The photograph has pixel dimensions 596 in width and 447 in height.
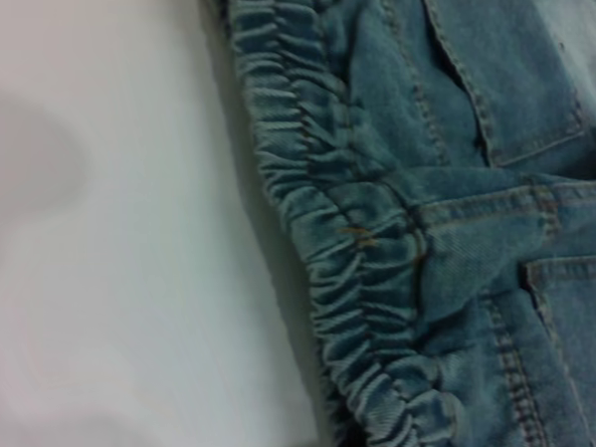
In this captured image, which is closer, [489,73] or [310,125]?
[310,125]

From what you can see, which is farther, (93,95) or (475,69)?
(475,69)

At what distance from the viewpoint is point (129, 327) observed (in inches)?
8.43

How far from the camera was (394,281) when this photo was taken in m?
0.25

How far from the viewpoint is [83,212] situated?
217 millimetres

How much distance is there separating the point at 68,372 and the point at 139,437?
32mm

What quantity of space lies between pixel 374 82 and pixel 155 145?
0.11 meters

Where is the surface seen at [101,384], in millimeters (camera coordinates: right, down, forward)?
(-65, 53, 204)

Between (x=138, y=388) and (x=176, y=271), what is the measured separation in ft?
0.14

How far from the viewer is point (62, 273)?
20.7 centimetres

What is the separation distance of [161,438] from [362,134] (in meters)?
0.15

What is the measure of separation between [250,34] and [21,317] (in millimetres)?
142

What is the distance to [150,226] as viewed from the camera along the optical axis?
0.23m

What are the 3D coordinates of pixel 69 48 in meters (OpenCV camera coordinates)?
(-0.085, -0.065, 0.232)

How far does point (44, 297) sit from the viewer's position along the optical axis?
20.2 centimetres

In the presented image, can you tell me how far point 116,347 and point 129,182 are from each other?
6.1 cm

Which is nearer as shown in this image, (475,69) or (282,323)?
(282,323)

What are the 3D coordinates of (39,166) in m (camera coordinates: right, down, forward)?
(-0.089, -0.020, 0.213)

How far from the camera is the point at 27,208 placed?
207mm

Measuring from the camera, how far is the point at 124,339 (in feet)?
0.70

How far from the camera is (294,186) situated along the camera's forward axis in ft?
0.81
